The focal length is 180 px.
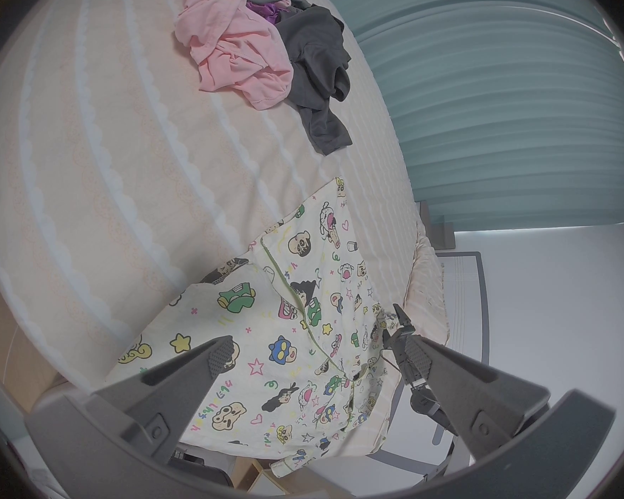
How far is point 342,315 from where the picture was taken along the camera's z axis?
1.213 feet

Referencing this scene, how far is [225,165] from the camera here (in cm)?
20.1

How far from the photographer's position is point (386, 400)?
0.65 meters

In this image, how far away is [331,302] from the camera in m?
0.34

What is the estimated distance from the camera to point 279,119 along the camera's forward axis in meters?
0.27

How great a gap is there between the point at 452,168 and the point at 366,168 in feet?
3.77

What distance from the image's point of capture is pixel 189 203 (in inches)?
6.71

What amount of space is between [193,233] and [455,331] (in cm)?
125.4

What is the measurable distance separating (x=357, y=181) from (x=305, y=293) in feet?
1.12

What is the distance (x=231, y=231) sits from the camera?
20.7 centimetres

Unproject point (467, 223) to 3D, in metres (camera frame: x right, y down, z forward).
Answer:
(1.428, -0.248, 1.350)

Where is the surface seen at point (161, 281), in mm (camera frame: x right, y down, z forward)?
(-146, 30, 147)

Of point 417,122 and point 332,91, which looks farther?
point 417,122

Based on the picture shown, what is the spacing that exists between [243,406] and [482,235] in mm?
1933

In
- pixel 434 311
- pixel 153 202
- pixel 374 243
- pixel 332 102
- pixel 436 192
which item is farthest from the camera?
pixel 436 192

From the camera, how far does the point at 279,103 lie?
267mm

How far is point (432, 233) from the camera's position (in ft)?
4.90

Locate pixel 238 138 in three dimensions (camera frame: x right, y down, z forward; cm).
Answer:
(-9.9, -14.8, 21.3)

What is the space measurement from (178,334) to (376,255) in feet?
1.65

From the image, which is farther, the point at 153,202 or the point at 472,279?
the point at 472,279

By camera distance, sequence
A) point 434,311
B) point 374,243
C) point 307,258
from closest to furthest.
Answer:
1. point 307,258
2. point 374,243
3. point 434,311

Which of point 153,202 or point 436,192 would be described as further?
point 436,192

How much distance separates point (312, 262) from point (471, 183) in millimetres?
1600
